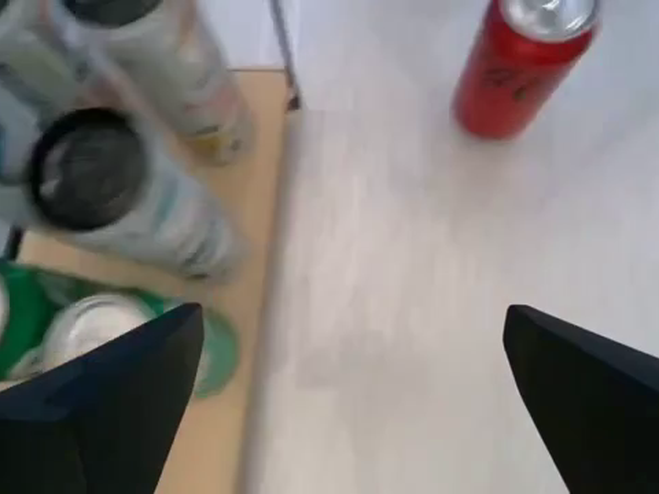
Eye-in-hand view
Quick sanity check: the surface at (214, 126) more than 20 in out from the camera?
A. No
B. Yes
A
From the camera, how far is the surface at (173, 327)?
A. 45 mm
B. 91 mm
B
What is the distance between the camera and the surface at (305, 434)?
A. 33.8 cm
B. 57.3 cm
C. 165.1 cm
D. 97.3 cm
A
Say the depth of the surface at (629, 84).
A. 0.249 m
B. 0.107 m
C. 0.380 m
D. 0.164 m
C
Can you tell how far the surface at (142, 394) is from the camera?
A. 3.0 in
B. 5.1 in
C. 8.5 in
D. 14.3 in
A
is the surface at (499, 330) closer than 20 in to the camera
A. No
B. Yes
B
